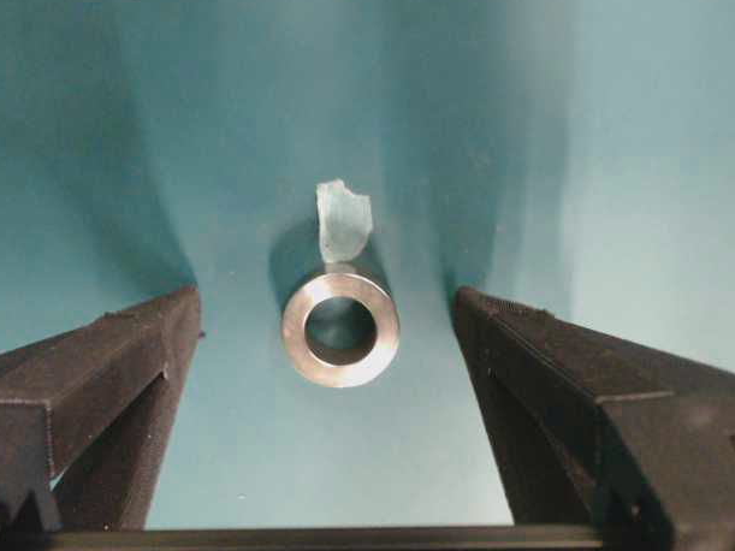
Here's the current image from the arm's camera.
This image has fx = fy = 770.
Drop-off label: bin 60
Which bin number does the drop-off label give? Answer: The label gives bin 60.
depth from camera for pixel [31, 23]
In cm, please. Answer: Approximately 13.8 cm.
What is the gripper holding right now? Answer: Nothing, it's open
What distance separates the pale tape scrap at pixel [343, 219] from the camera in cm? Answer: It's about 15.0 cm away.
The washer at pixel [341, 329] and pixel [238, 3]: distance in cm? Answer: Around 6.6 cm.
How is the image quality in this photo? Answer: The picture is somewhat soft and grainy, with soft shadows and a brighter area on the right.
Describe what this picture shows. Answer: A shiny metal ring and a small pale scrap sit on a blue-green surface between two dark gripper fingers.
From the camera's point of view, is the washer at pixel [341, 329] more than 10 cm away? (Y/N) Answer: Y
